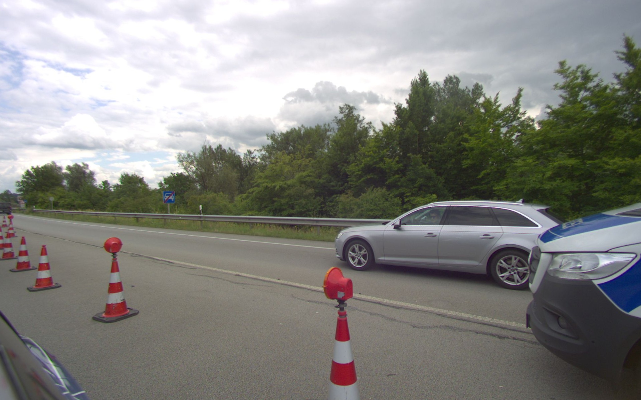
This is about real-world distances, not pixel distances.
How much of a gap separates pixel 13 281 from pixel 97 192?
74.8 metres

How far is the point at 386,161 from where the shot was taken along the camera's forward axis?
57.6 feet

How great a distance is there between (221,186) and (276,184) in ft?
105

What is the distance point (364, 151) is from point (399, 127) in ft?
7.48

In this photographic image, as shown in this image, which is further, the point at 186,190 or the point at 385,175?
the point at 186,190

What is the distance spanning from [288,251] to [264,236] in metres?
4.48

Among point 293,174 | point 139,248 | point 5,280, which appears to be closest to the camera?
point 5,280

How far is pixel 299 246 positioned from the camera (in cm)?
1092

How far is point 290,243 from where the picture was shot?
11518 millimetres

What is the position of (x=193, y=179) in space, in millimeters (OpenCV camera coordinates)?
(-18655, -2896, 50849)

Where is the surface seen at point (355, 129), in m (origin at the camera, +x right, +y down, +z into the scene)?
(2.42, -4.13, 20.42)

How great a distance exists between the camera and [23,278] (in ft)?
22.5

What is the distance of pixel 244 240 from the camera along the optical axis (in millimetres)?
12873

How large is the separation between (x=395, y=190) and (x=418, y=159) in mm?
2204

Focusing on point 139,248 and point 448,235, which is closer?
point 448,235

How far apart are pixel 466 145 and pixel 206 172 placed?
135ft

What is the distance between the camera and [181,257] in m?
9.19

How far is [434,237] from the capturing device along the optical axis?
6050 mm

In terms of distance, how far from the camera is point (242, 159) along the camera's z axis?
78479mm

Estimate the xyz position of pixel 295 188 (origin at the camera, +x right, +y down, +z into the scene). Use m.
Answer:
(-1.10, -0.57, 18.40)

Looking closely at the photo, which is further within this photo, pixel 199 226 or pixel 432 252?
pixel 199 226

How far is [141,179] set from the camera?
6319cm

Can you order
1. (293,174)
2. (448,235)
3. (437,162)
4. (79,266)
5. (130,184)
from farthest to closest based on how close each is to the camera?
(130,184), (293,174), (437,162), (79,266), (448,235)
